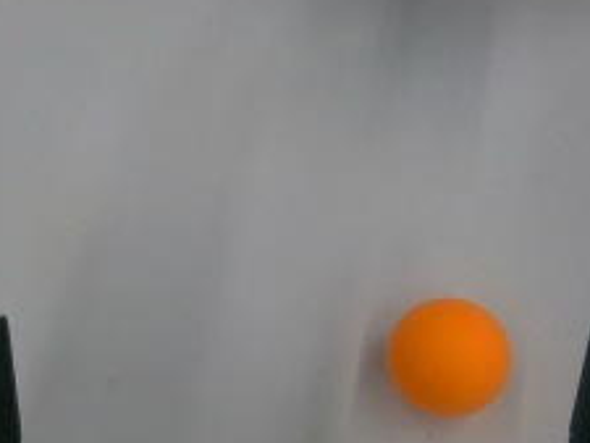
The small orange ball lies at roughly 7.2 in from the camera.
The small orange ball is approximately 1.5 in in width.
